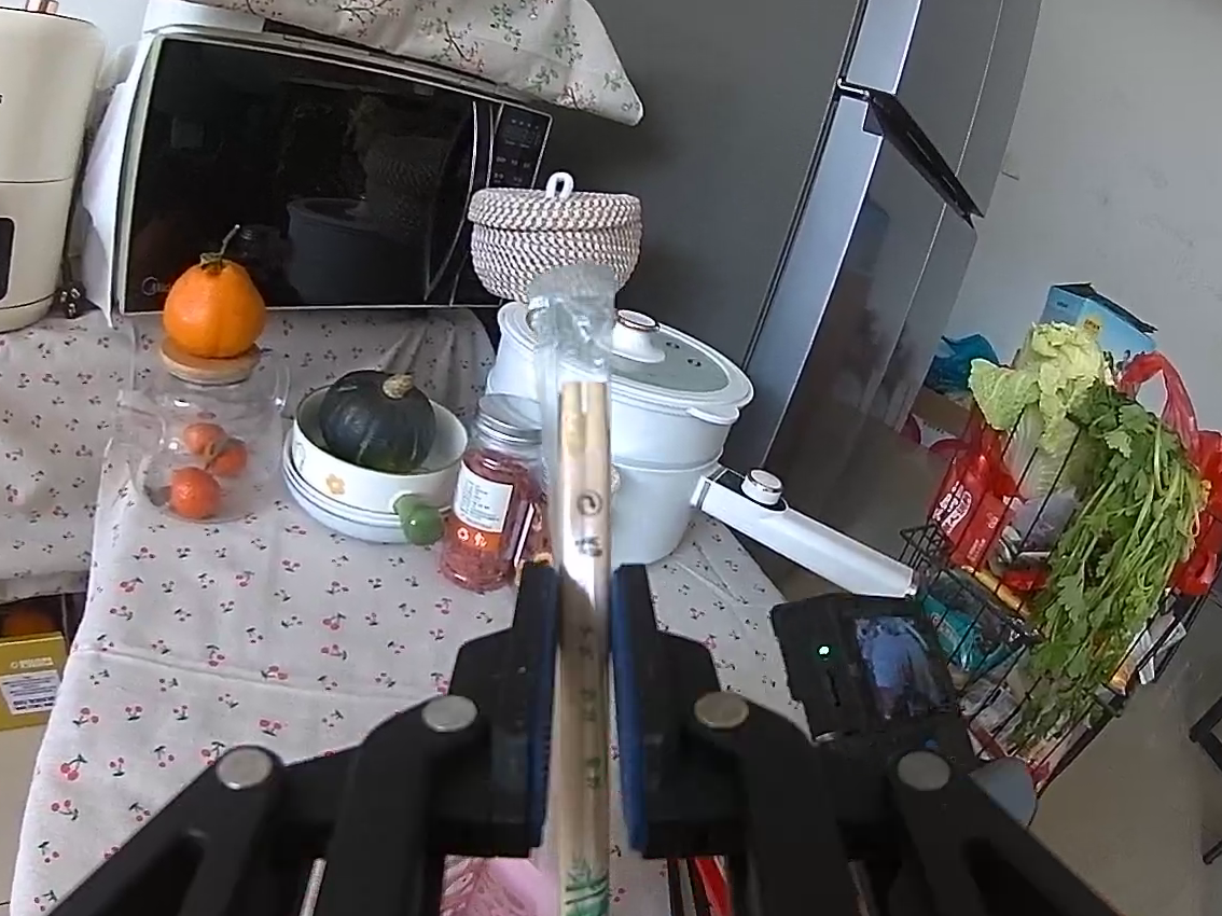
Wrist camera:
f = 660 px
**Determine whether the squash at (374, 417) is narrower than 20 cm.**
Yep.

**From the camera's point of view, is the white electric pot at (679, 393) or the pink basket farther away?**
The white electric pot.

